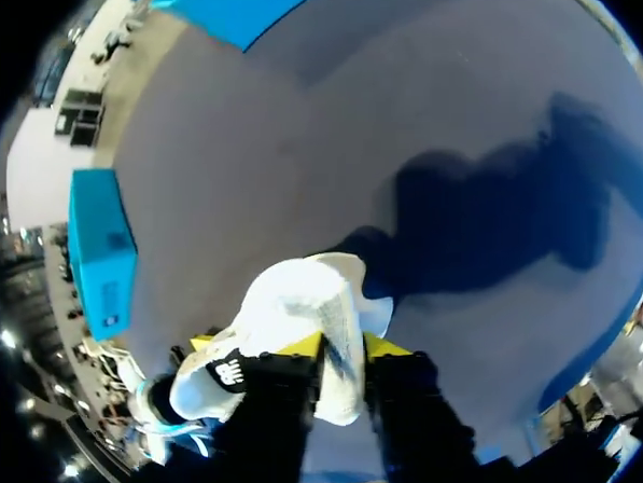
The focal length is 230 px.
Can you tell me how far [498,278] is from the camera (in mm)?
150

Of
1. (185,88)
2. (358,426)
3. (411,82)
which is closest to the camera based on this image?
(411,82)

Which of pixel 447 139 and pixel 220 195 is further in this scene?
pixel 220 195

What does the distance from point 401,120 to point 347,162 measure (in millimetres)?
61

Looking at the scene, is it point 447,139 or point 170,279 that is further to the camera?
point 170,279

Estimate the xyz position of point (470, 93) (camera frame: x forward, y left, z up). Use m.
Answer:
(0.137, -0.128, 0.135)

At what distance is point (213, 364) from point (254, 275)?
13.8 centimetres

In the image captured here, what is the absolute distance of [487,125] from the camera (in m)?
0.137

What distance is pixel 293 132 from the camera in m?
0.201

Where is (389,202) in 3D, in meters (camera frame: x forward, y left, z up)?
(0.179, -0.055, 0.033)

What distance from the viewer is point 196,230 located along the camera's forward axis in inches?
10.45

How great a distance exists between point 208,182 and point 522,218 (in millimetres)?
334

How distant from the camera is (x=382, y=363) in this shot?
82 mm

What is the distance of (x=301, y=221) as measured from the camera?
20.9cm

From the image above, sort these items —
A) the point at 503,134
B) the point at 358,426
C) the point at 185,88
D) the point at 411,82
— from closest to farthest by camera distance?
1. the point at 503,134
2. the point at 411,82
3. the point at 358,426
4. the point at 185,88

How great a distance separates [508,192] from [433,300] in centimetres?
11.7

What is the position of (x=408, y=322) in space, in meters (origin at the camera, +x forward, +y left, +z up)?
(0.184, -0.078, -0.073)

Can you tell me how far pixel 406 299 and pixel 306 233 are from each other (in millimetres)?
108

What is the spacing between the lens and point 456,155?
0.502 ft

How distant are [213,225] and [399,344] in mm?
241

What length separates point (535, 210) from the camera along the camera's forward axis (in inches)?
5.09

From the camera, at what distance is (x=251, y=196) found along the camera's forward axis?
22.6 centimetres
